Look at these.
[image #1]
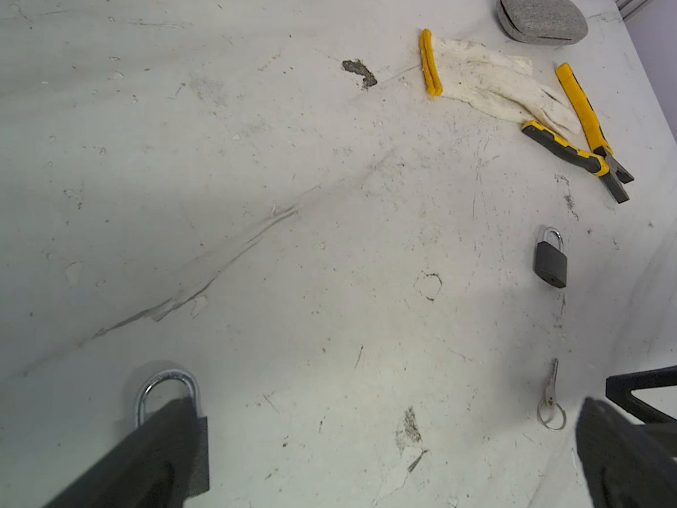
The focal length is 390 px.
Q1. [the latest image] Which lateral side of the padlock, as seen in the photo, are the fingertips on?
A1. Right.

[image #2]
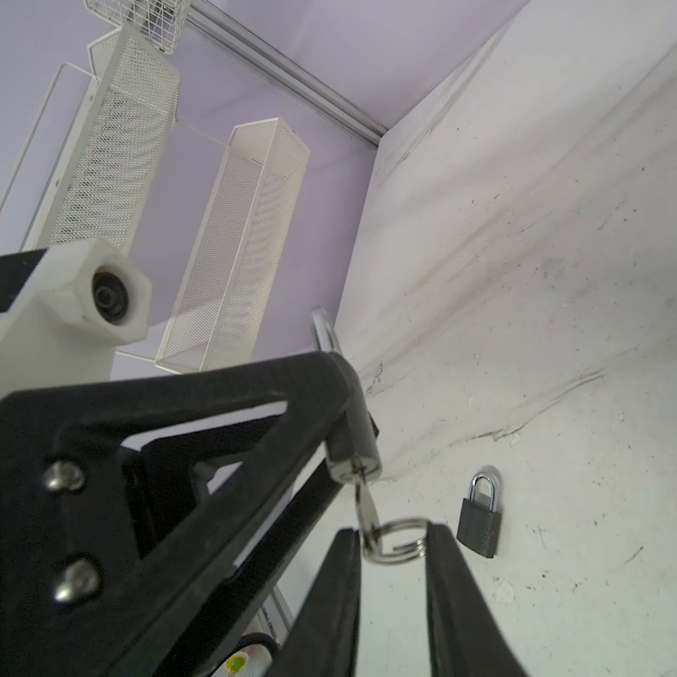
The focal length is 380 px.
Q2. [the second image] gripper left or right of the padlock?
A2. Left.

